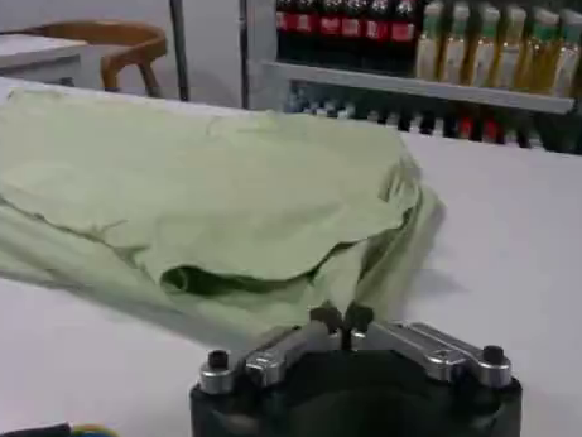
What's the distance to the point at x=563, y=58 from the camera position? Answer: around 1034 mm
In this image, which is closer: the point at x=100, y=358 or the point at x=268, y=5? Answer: the point at x=100, y=358
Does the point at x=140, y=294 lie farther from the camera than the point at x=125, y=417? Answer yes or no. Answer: yes
